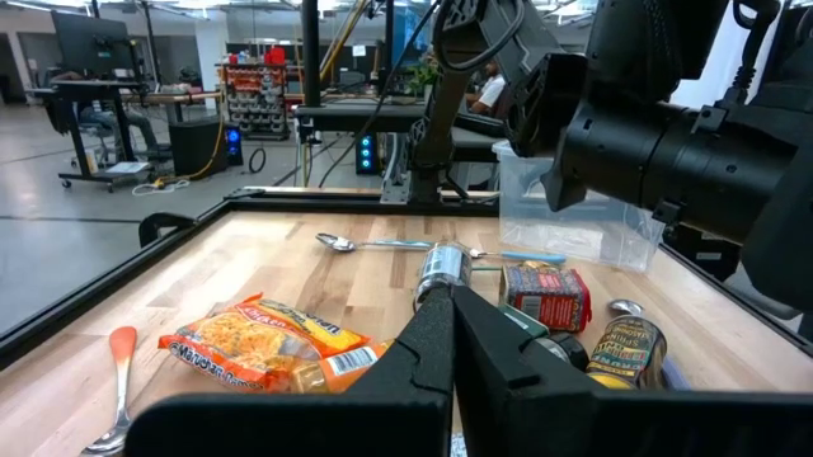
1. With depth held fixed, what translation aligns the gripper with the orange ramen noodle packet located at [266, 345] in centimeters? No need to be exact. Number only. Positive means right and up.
[-13, -14]
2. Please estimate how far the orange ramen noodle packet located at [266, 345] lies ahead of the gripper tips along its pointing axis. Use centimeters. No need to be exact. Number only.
18
